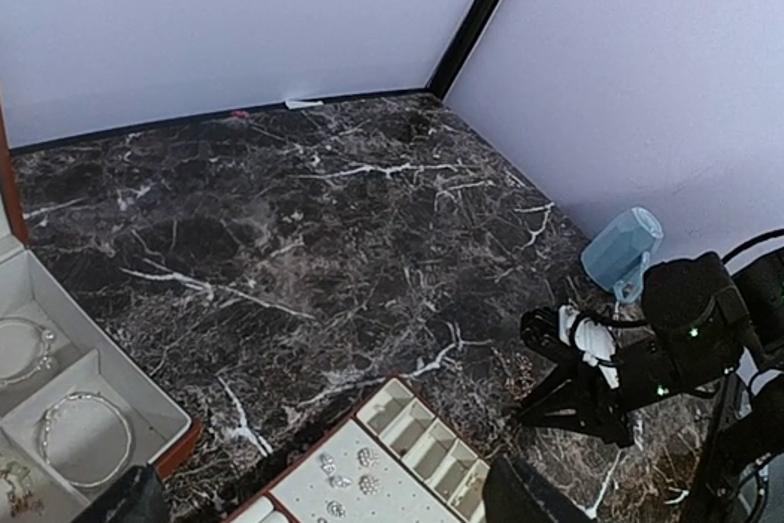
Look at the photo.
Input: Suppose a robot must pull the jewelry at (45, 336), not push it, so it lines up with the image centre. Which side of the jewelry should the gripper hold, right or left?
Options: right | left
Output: right
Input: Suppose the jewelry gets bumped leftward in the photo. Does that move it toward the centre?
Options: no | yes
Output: no
